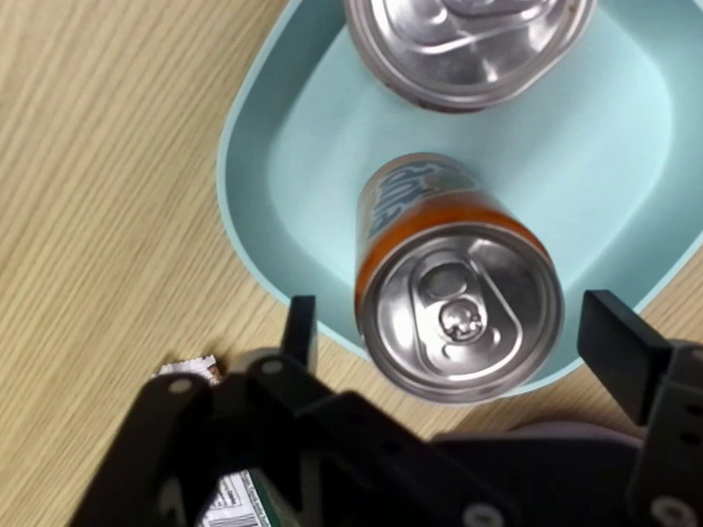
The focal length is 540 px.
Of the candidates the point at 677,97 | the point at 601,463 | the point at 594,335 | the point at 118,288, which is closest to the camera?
the point at 601,463

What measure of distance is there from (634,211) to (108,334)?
262 mm

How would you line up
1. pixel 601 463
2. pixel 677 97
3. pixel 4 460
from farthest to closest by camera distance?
1. pixel 4 460
2. pixel 677 97
3. pixel 601 463

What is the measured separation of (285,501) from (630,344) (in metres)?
0.09

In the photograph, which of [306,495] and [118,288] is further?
[118,288]

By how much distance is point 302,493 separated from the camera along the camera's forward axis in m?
0.10

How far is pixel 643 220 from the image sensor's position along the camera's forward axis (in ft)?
0.81

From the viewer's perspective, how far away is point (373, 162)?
0.796ft

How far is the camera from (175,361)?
278 mm

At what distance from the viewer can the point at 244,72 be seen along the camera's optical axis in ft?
0.77

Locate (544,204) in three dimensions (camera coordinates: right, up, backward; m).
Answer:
(0.089, 0.027, -0.250)

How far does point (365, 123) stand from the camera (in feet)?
0.78

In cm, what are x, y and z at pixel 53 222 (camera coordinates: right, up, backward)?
(-14.2, 1.9, -25.5)

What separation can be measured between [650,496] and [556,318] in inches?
2.78

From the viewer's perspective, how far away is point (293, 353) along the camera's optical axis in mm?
128

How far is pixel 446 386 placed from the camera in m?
0.15

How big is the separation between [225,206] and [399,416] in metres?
0.15

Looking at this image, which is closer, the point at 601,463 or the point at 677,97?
the point at 601,463

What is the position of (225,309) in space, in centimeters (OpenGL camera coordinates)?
(-6.3, -2.3, -26.9)

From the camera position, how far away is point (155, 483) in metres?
0.09

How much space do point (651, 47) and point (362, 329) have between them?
180mm

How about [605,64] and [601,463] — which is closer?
[601,463]

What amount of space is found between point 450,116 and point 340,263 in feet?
0.27
